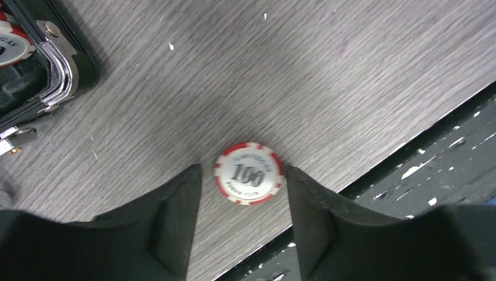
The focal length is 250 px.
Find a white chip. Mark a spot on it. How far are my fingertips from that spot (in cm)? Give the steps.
Where the fingertips would meet: pixel (242, 172), depth ≈ 14.9 cm
White chip: pixel (248, 165), depth ≈ 14.2 cm
Forward = object depth - fingertip depth = 14.2 - 14.9 = -0.7 cm
Right of the fingertips ≈ 0.4 cm
Down from the fingertips ≈ -0.5 cm
Distance = √(forward² + right² + down²) = √((-0.7)² + 0.4² + (-0.5)²) = 0.9 cm
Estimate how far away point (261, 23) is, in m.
0.12
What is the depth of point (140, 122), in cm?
14.1
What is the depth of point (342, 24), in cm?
12.6
